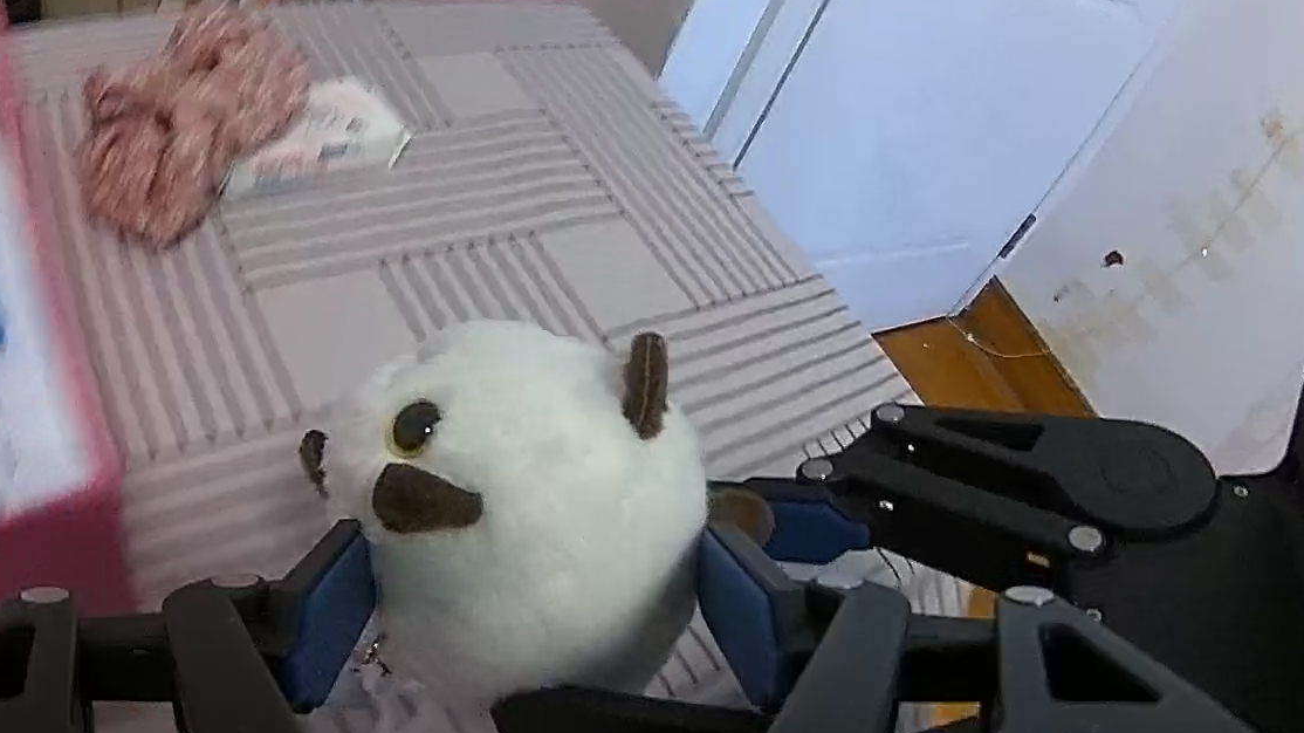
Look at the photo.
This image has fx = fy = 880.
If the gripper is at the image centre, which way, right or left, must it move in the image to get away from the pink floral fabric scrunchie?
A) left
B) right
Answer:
B)
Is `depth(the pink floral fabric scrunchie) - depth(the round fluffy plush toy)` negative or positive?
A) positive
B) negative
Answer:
A)
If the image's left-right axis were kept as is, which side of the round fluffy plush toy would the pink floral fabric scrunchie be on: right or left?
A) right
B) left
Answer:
B)
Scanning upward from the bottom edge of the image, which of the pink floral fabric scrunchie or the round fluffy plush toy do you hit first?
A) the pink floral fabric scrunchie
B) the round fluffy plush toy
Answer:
B)
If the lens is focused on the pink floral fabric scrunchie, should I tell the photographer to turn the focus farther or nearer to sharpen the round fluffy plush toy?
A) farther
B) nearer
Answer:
B)
